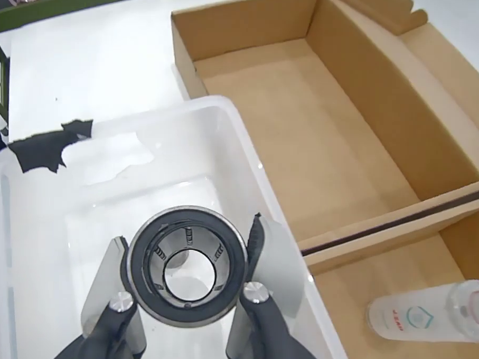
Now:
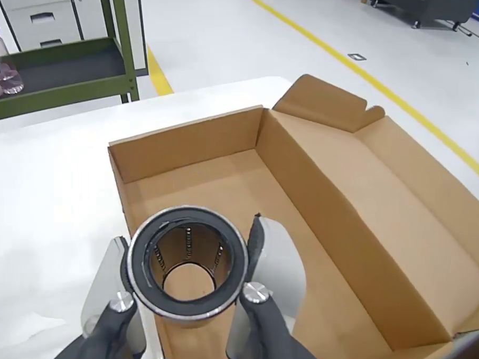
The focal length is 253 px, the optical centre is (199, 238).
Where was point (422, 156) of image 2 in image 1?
[460, 60]
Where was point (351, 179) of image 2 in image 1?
[402, 61]
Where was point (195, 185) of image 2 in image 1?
[248, 68]
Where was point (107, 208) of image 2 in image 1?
[164, 87]
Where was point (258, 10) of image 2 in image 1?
out of view
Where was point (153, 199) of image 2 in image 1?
[209, 79]
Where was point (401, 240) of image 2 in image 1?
[444, 110]
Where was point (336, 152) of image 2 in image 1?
[386, 41]
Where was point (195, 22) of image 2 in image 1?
out of view
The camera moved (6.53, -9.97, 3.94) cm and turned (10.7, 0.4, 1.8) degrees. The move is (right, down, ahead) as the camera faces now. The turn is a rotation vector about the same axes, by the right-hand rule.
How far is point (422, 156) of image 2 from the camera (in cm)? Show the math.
In image 1: (460, 60)
Lens distortion: too large to triangulate
Depth by eye ≈ 36.1 cm
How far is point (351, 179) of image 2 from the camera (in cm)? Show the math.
In image 1: (402, 61)
Lens distortion: too large to triangulate
Depth by eye ≈ 27.9 cm
